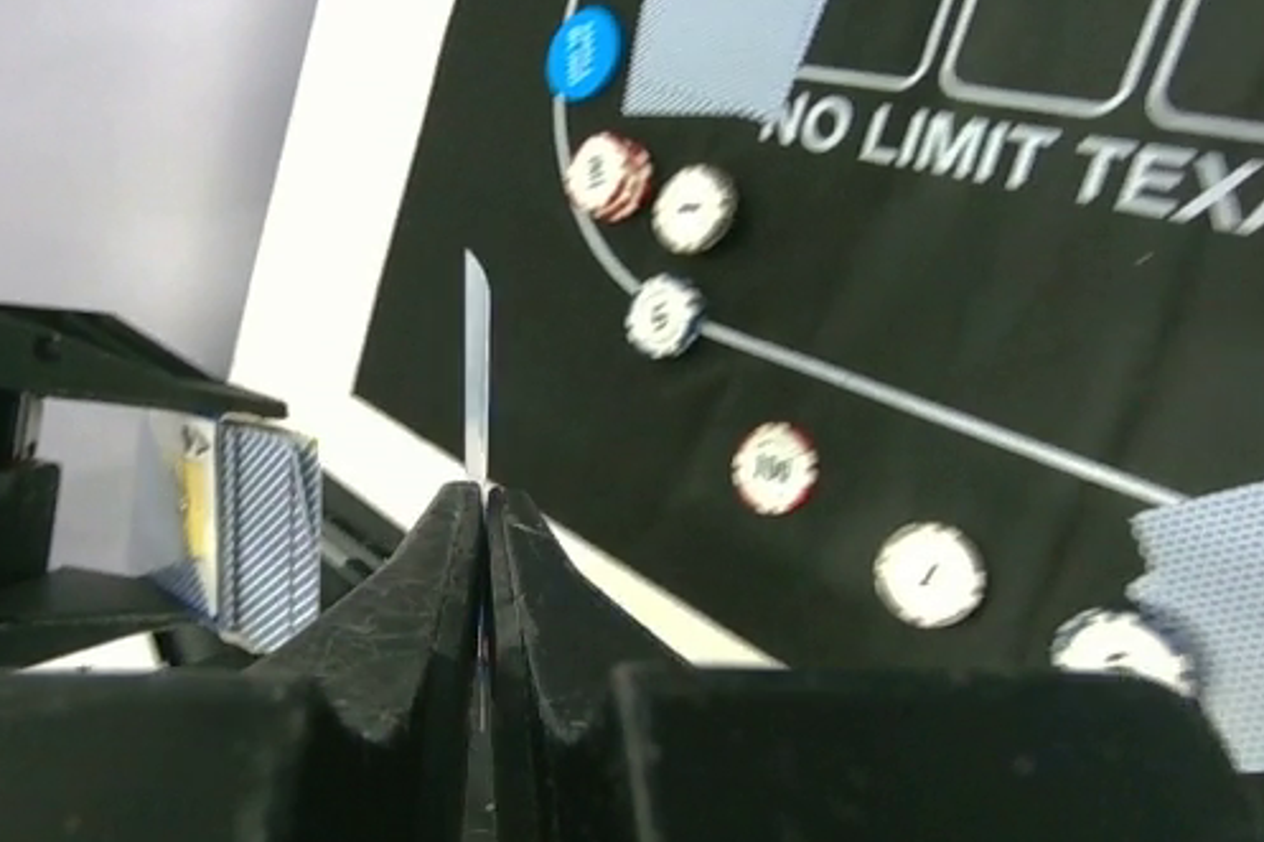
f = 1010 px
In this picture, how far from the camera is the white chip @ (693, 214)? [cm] The depth is 47.7 cm.
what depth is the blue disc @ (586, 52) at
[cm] Looks like 55.1 cm.
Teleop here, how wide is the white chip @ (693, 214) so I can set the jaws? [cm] I'd estimate 4.3 cm.
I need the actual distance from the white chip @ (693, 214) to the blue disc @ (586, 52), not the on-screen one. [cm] Somewhere around 13.4 cm.
